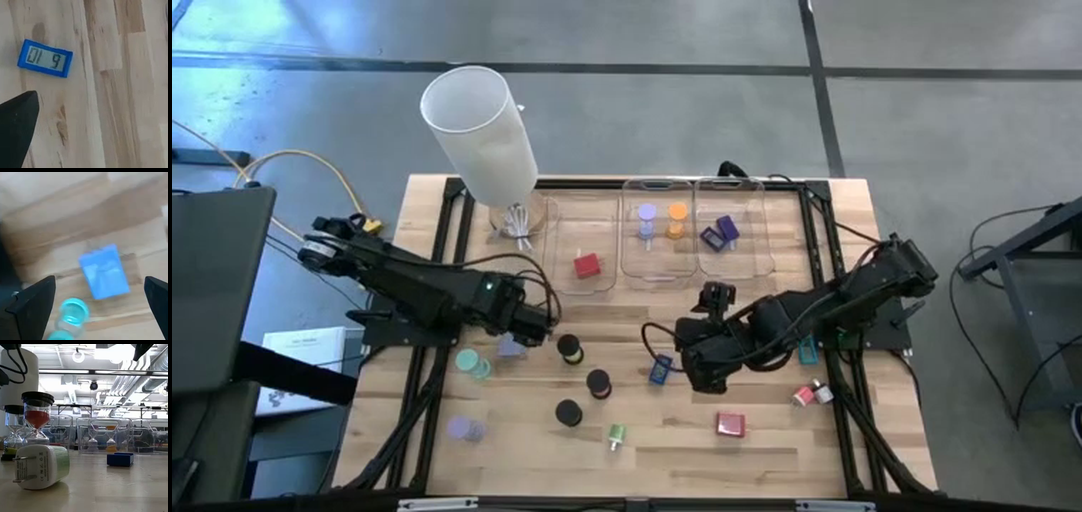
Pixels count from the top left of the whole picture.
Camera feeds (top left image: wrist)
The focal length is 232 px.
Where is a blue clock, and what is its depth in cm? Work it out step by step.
Pixel: (45, 58)
Edges: (20, 52), (70, 66)
Size in pixels = √((70 − 20)² + (66 − 52)²) = 52 px
Real size ≈ 6.3 cm
Distance = focal length × real size ÷ size in pixels = 232 × 6.3 ÷ 52 = 28.1 cm
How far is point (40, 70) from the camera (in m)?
0.289
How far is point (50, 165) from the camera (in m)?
0.292
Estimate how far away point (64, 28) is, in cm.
31.4
